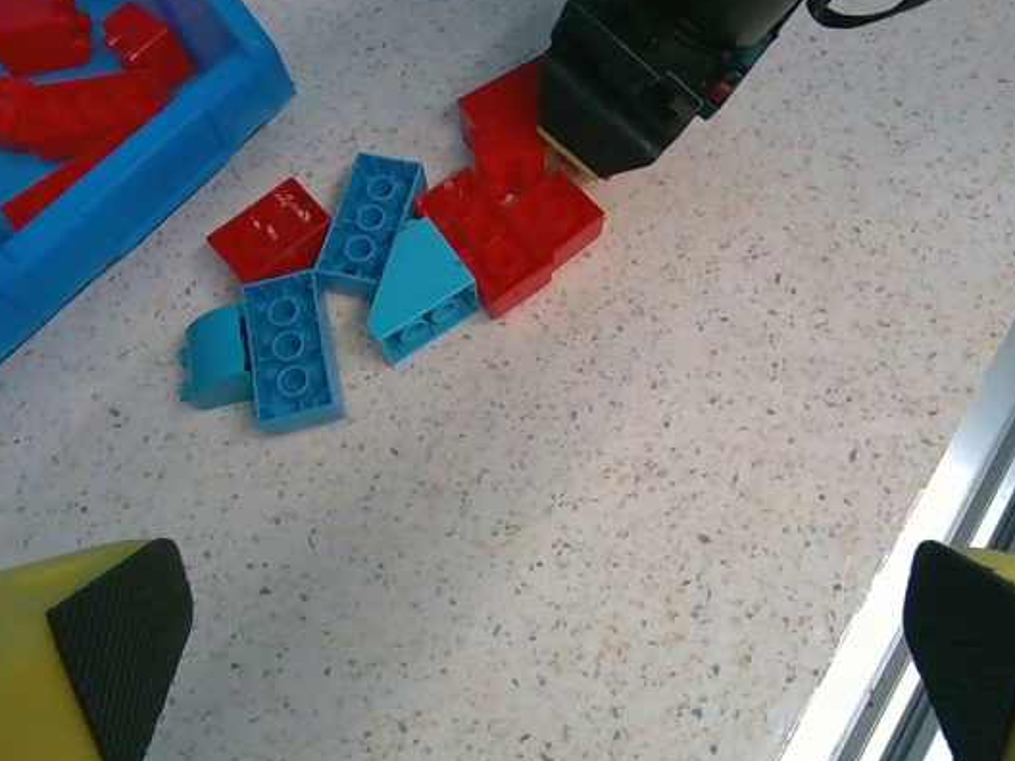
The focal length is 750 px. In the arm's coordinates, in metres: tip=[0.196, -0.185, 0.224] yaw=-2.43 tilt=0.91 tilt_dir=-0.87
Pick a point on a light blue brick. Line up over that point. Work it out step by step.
Light blue brick: at (427, 289)
Going straight down, the gripper lands at: (542, 633)
Gap right in the image ≈ -0.049 m
Gap up in the image ≈ 0.130 m
Image right, in the arm's axes = (cos(yaw), sin(yaw)) = (cos(-2.43), sin(-2.43)) = (-0.757, -0.653)
Image up, in the arm's axes = (-sin(yaw), cos(yaw)) = (0.653, -0.757)
Move = gap right × image right + gap up × image up = -0.049 × (-0.757, -0.653) + 0.130 × (0.653, -0.757) = (0.122, -0.066) m
Goal = tip + move = (0.196, -0.185) + (0.122, -0.066) = (0.318, -0.251) m
Distance to move = √(0.122² + (-0.066)²) = 0.139 m
Lined up already (within 0.02 m)? 0.139 ≥ 0.02, so no
